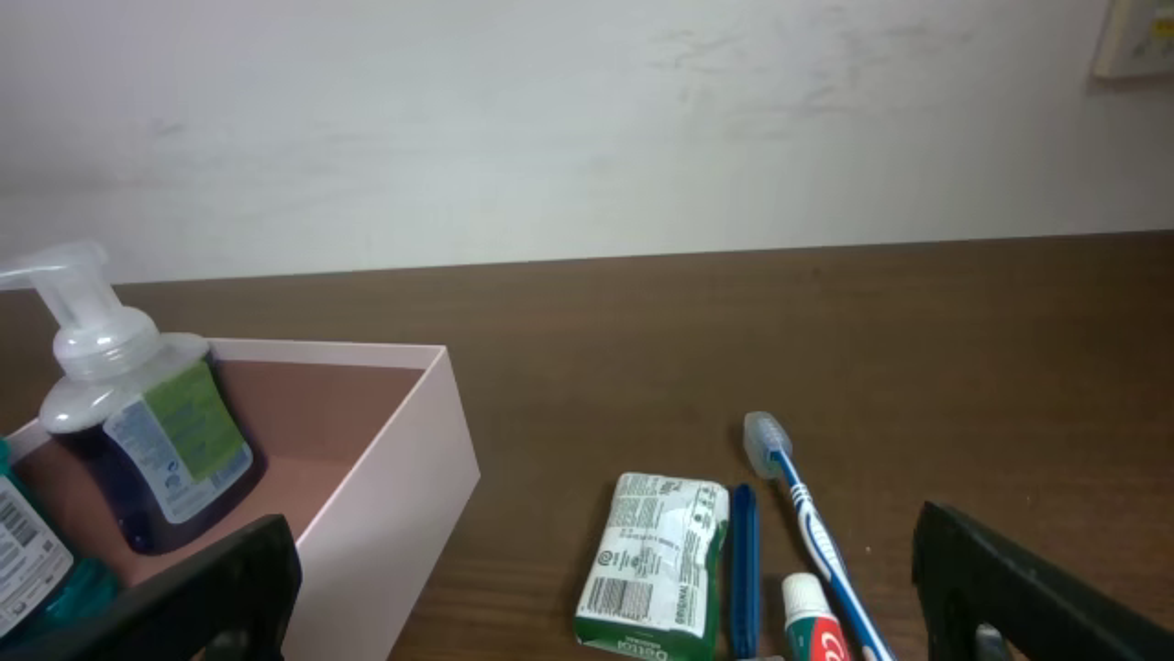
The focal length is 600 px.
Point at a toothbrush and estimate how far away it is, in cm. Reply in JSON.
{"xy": [767, 443], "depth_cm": 32.5}
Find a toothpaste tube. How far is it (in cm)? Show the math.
Position in the image: (813, 625)
Edges: (786, 628), (832, 613)
Span in pixels = √((832 - 786)² + (628 - 613)²) = 48 px
Real span ≈ 1.9 cm
Depth = focal length × real span / span in pixels = 600 × 1.9 / 48 = 23.8 cm
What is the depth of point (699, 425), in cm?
37.9
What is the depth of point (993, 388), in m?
0.378
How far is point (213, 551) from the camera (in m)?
0.076
